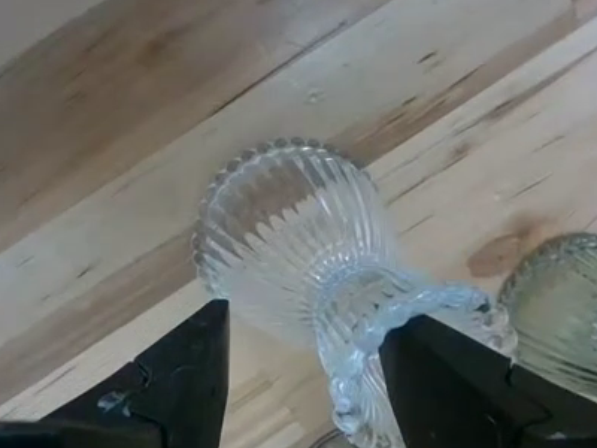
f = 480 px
<question>Estimate the distance between the camera and the spot at pixel 169,211. Use cm.</question>
<answer>approx. 16.2 cm</answer>
<question>If you stretched a string from the spot at pixel 361,41 straight to the spot at pixel 466,400, how long would it be, in cm?</question>
<answer>approx. 12.8 cm</answer>
<question>What's the range from the camera to the spot at pixel 382,311, in cm?</question>
<answer>approx. 9.8 cm</answer>
<question>How far is the spot at pixel 49,182 from the spot at pixel 121,347, in cm?</question>
<answer>approx. 6.5 cm</answer>
<question>Compare the spot at pixel 244,185 with the spot at pixel 466,400: which one is closer to the camera?</question>
<answer>the spot at pixel 466,400</answer>
<question>Find the depth of the spot at pixel 121,347. Use cm.</question>
<answer>approx. 17.2 cm</answer>
